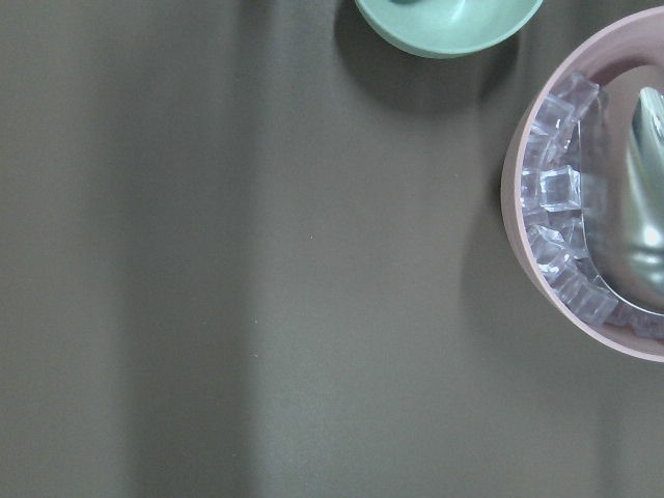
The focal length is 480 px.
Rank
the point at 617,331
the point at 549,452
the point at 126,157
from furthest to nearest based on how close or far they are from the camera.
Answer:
the point at 549,452 → the point at 126,157 → the point at 617,331

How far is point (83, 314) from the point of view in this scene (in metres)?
0.344

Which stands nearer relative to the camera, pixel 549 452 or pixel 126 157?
pixel 126 157

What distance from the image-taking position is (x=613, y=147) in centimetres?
28.8

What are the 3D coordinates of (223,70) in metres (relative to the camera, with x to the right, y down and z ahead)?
(-0.078, -0.126, 0.341)

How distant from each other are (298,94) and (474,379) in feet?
0.807

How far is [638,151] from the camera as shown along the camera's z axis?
0.919 ft

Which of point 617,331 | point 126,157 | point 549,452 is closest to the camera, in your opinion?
point 617,331

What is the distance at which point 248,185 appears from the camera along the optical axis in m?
0.345

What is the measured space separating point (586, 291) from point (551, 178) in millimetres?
71

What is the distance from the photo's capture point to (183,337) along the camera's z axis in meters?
0.348

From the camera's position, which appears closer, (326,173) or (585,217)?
(585,217)

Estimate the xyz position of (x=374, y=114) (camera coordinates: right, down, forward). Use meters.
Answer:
(0.029, -0.096, 0.347)

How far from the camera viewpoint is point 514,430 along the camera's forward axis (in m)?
0.361

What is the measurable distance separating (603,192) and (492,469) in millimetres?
218

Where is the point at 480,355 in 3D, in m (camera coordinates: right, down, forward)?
(0.110, 0.080, 0.358)

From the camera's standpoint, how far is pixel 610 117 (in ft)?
0.959

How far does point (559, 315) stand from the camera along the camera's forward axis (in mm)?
359

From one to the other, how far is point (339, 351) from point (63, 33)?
11.76 inches

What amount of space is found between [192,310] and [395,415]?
169 millimetres

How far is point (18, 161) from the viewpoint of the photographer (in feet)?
1.108

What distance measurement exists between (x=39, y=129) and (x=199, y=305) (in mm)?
167

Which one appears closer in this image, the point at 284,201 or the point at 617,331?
the point at 617,331
